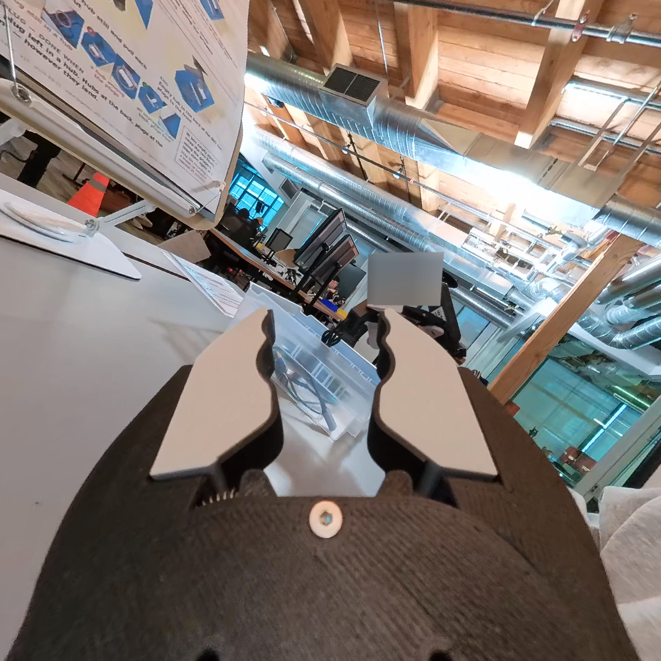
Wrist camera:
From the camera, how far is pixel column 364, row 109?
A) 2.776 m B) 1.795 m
A) 2.776 m
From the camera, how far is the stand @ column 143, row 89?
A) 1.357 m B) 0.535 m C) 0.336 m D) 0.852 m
C) 0.336 m
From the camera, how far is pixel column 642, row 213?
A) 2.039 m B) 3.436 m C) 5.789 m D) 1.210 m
A) 2.039 m
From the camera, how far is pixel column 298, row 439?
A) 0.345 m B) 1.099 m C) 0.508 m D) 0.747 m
A) 0.345 m
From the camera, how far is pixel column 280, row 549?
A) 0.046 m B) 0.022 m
A) 0.046 m
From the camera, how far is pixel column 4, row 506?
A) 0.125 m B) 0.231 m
A) 0.125 m
